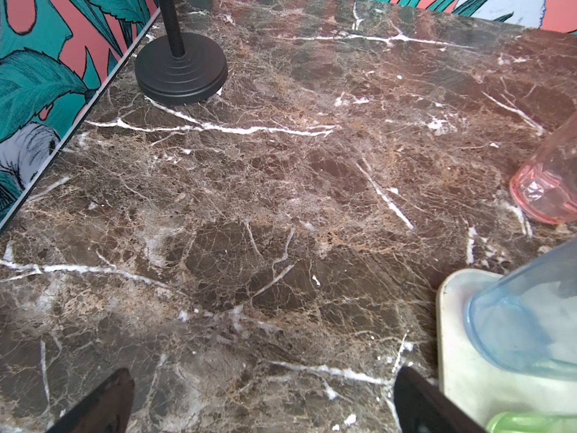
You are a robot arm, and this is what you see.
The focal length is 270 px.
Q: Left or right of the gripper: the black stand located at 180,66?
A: Left.
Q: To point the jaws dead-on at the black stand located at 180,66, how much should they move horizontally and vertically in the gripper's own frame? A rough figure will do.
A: Left by 4 in; up by 4 in.
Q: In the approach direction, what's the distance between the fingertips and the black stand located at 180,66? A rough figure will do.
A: ~12 in.
